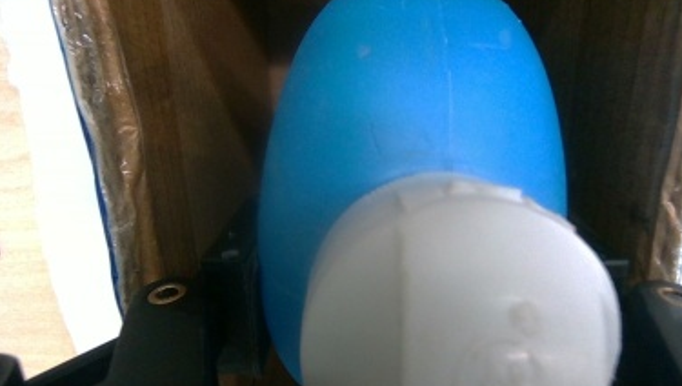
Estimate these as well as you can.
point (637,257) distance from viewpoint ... 6.5 centimetres
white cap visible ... yes
